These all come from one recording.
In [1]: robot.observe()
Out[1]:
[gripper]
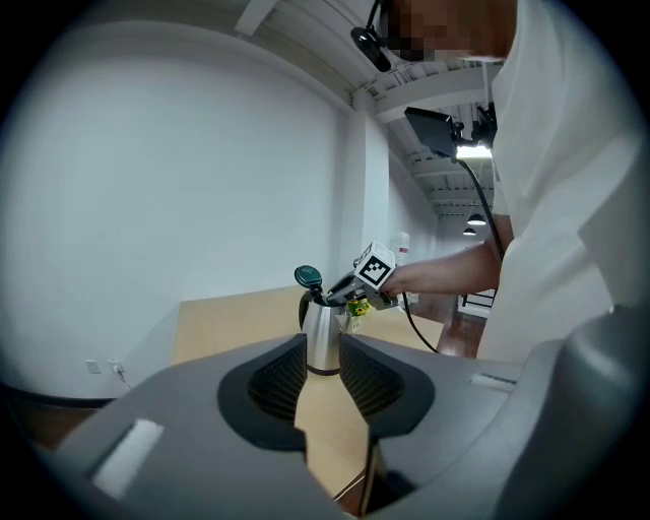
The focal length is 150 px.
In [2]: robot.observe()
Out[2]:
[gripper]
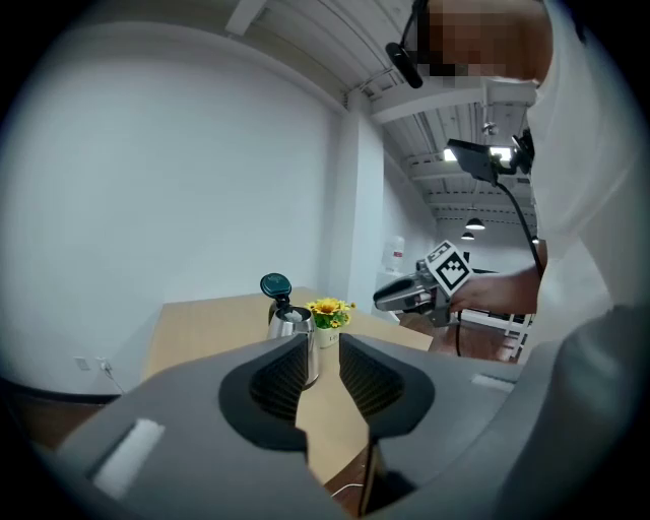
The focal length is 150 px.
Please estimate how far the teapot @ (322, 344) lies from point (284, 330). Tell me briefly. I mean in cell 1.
approx 28 centimetres
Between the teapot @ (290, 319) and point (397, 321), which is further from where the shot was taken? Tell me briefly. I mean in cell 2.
Point (397, 321) is deeper.
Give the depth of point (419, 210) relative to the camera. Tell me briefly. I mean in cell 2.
About 334 centimetres.
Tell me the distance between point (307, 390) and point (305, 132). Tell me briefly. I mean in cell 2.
~160 centimetres
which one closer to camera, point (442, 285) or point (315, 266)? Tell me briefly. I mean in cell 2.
Point (442, 285) is closer to the camera.
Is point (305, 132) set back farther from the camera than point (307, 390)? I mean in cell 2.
Yes.
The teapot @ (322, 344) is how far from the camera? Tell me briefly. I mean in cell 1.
Estimated at 37 centimetres.
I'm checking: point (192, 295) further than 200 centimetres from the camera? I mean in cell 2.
No.
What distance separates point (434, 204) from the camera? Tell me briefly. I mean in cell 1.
Estimated at 428 centimetres.
